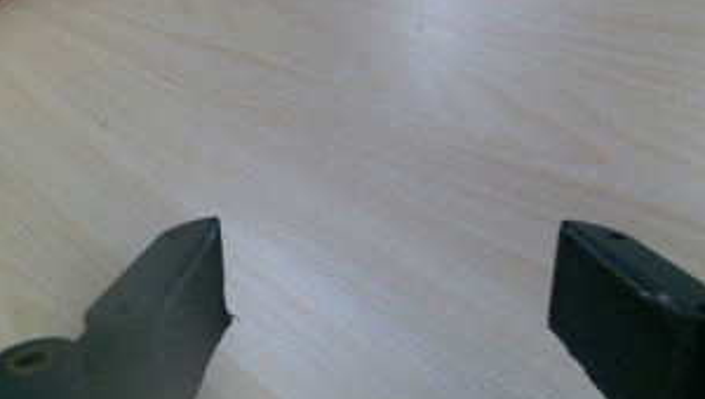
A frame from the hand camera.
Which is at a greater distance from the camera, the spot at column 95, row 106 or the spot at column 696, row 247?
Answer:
The spot at column 95, row 106
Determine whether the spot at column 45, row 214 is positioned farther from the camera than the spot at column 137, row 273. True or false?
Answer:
True
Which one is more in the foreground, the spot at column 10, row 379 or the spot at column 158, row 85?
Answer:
The spot at column 10, row 379
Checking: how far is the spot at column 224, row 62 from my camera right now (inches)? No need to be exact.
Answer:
10 inches
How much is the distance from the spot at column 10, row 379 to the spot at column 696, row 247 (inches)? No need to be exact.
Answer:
7 inches
